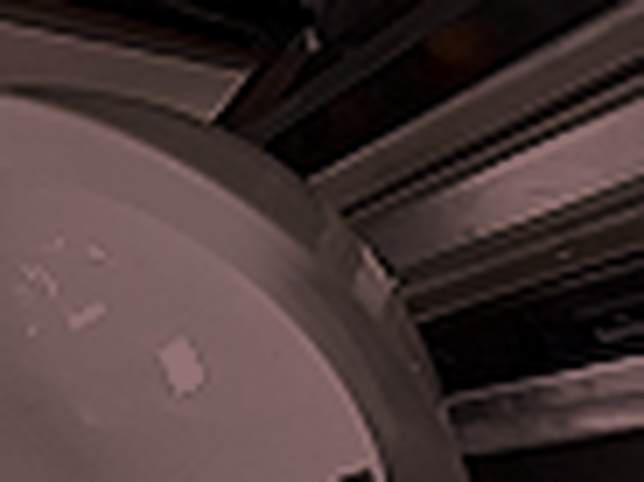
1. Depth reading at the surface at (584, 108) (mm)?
232 mm
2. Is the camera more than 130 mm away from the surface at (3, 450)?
Yep
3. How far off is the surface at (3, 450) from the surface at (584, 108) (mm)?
221 mm
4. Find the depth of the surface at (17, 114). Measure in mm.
105 mm
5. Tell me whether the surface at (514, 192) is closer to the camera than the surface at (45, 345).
Nope
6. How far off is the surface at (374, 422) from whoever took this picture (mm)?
109 mm
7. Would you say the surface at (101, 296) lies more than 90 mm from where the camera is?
Yep
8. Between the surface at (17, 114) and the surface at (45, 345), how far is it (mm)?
89 mm
